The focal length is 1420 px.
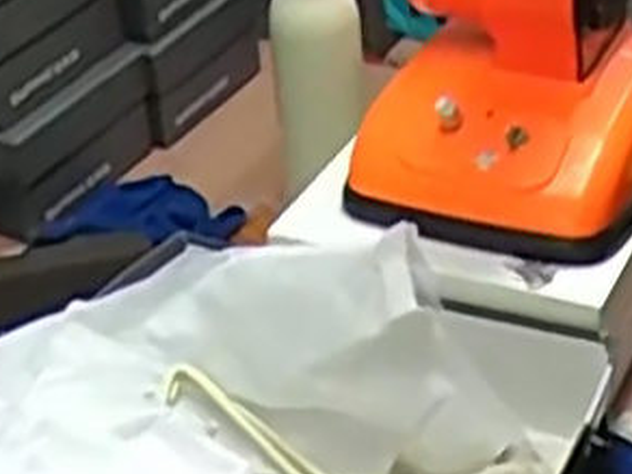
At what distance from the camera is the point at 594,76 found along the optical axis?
34.28 inches

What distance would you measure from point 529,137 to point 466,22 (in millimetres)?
114

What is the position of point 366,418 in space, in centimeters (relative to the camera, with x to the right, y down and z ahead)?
(2.9, 10.4, 81.8)

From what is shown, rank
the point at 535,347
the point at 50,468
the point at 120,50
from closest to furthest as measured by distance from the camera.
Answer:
the point at 50,468 < the point at 535,347 < the point at 120,50

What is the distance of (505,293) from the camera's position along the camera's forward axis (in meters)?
0.836

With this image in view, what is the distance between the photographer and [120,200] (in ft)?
3.536

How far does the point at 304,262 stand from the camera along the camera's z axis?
815mm

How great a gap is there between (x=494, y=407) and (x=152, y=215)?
33.4 centimetres

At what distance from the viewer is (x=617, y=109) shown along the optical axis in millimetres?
885

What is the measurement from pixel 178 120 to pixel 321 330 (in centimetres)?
45.3

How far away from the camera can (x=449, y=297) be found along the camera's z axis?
33.45 inches

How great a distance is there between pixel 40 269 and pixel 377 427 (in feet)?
0.787

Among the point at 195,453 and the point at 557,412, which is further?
the point at 557,412

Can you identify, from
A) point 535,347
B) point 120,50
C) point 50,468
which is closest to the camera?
point 50,468

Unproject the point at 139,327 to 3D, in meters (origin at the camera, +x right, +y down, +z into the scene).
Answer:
(-0.106, 0.055, 0.878)

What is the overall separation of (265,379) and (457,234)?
0.146 metres

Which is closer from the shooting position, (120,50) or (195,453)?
(195,453)

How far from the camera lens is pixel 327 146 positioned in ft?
3.553

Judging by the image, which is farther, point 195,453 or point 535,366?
point 535,366

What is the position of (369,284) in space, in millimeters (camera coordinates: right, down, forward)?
(30, 27, 793)

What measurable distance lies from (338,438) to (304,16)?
33.1 centimetres

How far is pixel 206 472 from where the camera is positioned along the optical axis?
65.3 centimetres

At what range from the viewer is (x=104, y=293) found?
2.910 feet
